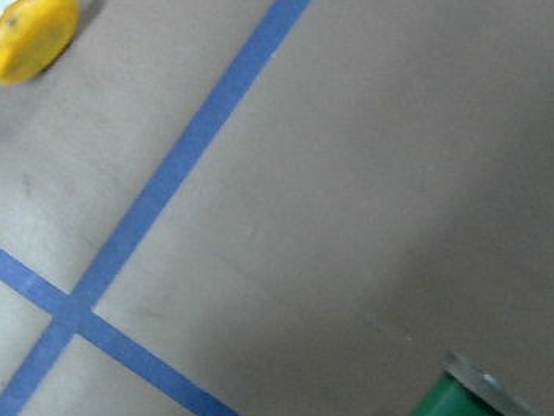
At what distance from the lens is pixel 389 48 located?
0.260 meters

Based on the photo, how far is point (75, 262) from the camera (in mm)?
263

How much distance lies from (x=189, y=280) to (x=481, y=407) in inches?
4.42

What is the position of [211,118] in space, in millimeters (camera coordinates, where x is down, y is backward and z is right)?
(-31, -260, -23)

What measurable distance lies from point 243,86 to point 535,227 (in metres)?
0.115

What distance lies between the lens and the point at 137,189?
0.858ft

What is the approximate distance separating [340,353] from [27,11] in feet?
0.511

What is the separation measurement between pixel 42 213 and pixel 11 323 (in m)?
0.043

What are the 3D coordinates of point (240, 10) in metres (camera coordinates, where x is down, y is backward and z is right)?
(-0.067, -0.258, -0.013)

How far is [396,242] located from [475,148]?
0.042 m

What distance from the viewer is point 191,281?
264mm

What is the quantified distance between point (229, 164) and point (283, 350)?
2.77 inches

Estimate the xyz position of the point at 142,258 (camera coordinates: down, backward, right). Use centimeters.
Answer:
(1.8, -26.3, -4.9)

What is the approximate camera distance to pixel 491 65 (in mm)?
262

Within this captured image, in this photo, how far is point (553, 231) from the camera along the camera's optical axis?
267 millimetres

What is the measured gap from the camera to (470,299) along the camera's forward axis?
26.8cm

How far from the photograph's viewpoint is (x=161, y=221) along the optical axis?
0.861 ft

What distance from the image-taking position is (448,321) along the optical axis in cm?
26.8
